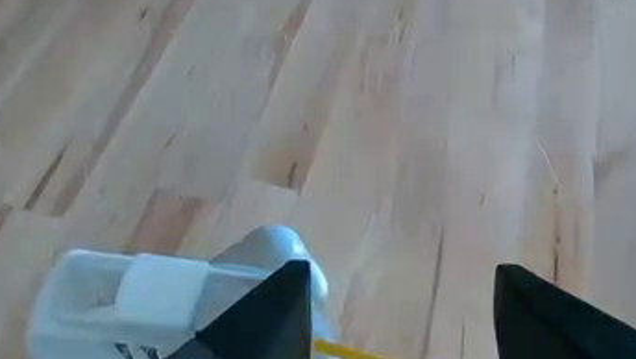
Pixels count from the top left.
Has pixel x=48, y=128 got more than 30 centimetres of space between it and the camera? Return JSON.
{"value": true}

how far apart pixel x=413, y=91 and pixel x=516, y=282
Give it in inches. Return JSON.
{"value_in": 12.9}

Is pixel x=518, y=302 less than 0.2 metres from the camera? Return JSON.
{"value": true}

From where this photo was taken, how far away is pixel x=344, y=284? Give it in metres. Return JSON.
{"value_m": 0.334}

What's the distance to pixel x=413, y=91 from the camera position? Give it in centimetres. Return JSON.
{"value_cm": 41.1}

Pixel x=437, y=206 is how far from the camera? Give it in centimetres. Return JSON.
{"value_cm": 36.0}

